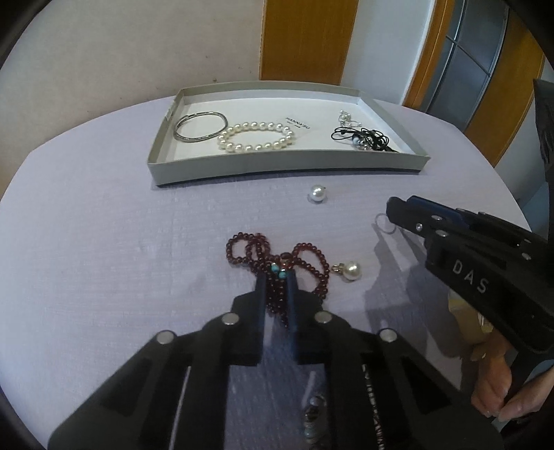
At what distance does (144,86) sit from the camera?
28.2 cm

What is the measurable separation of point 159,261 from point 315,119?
249 millimetres

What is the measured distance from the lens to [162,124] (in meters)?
0.185

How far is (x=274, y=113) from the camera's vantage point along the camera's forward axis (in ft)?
0.844

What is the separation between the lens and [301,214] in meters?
0.166

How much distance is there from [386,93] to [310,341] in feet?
1.782

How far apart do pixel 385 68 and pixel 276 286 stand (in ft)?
1.651

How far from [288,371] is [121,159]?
0.266m

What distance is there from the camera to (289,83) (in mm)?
280

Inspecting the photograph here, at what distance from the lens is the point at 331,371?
52mm

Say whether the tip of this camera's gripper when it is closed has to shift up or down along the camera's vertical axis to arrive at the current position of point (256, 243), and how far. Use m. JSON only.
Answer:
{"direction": "up", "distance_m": 0.023}

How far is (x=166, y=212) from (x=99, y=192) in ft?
0.324

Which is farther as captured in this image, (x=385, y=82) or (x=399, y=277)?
(x=385, y=82)

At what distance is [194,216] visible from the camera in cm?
15.6

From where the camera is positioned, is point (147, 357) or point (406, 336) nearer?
point (147, 357)

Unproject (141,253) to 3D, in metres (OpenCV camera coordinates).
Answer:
(-0.100, 0.020, 0.134)

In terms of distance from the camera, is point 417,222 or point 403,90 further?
point 403,90

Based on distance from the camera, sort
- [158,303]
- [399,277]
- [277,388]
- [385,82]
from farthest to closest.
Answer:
[385,82] → [399,277] → [158,303] → [277,388]

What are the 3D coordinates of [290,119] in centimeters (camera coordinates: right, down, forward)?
(1.8, -13.9, 25.2)

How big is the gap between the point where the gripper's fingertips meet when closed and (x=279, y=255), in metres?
0.020

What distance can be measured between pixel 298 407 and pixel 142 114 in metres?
0.399

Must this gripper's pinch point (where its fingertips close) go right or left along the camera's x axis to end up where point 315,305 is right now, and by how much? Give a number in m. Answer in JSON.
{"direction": "right", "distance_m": 0.018}

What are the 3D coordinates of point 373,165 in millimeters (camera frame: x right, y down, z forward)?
(100, -63, 199)

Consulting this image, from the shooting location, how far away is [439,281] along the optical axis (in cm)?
13.9

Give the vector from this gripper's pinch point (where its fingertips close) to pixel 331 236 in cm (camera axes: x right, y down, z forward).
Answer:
(4.1, -2.7, 2.6)

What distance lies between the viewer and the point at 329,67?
32.0 cm

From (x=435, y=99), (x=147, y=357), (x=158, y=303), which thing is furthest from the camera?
(x=435, y=99)
